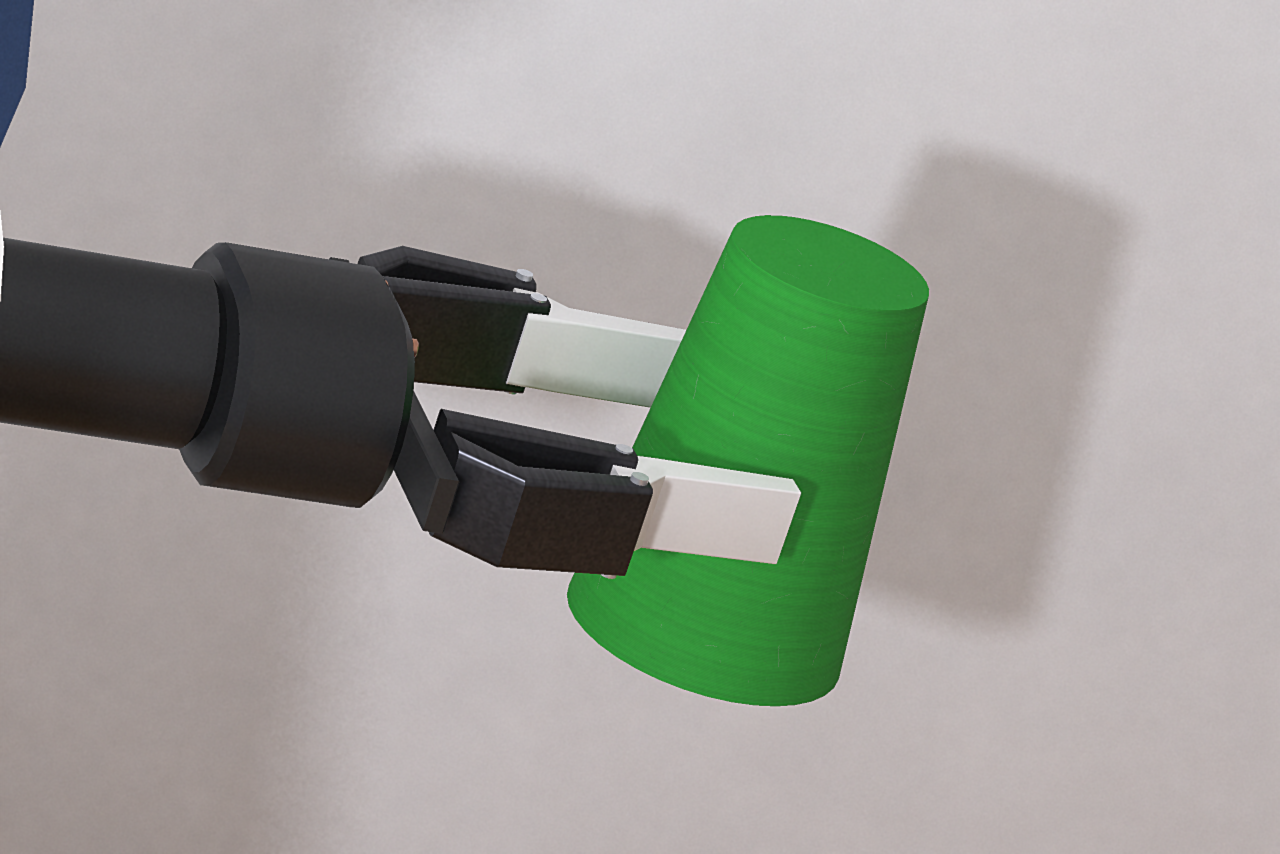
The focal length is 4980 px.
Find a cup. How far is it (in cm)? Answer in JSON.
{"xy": [781, 406], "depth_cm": 128.0}
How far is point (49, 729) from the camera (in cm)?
158.6
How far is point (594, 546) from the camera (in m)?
1.240
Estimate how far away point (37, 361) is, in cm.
122.2
